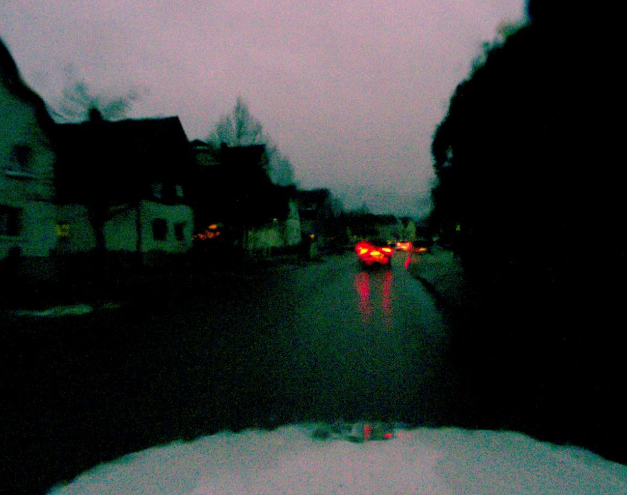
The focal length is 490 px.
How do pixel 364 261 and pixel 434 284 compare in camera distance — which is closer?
pixel 434 284

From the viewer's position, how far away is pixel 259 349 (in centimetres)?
712

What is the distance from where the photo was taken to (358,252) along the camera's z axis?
26.6m

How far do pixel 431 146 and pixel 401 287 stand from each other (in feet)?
20.3

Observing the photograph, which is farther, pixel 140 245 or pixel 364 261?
pixel 140 245

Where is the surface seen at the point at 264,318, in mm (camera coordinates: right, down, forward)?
(-949, 1385, 9866)

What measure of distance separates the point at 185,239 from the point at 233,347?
1262 inches

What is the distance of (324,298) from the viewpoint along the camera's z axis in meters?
12.9

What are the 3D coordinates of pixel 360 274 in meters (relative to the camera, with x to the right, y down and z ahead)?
(2.61, 1.48, 26.43)

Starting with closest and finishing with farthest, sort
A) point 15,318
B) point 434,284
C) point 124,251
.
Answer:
point 15,318 < point 434,284 < point 124,251

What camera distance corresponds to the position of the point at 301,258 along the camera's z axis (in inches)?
1760

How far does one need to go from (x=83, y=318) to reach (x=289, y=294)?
18.6ft

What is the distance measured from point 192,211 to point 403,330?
3325 cm

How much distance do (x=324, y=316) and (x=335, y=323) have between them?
882 mm

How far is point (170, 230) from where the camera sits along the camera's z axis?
117 feet

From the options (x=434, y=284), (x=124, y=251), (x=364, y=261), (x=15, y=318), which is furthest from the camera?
(x=124, y=251)

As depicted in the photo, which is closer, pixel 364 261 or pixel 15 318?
pixel 15 318

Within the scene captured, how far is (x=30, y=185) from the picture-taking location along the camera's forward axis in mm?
22517

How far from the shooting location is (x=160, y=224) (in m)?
35.0

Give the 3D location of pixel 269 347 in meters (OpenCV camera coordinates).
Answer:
(-0.60, 1.41, 7.11)

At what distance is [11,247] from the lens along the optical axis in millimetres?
20399

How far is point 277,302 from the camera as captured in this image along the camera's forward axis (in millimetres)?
12154

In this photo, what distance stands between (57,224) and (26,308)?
41.4 feet
